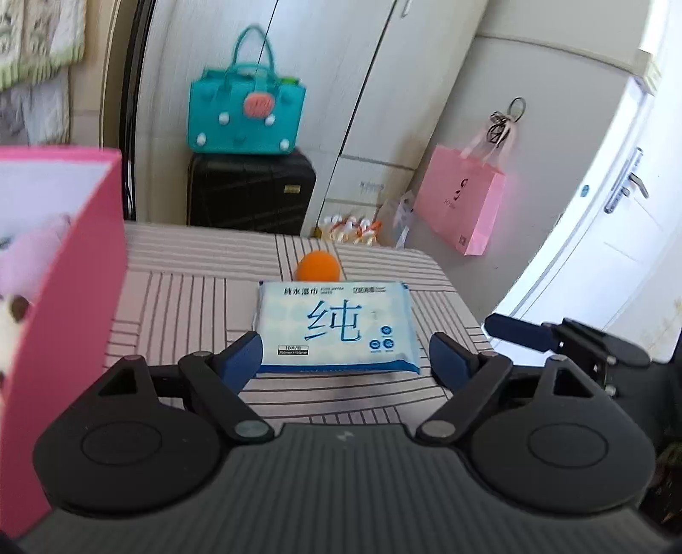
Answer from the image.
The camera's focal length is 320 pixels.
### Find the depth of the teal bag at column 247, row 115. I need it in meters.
0.694 meters

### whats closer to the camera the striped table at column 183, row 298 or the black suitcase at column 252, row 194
the striped table

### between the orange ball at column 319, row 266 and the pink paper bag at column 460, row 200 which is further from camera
the pink paper bag

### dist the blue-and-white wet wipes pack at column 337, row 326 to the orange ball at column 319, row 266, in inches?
2.8 inches

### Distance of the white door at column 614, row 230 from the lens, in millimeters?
707 millimeters

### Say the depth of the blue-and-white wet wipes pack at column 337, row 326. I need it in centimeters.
23.0 centimeters

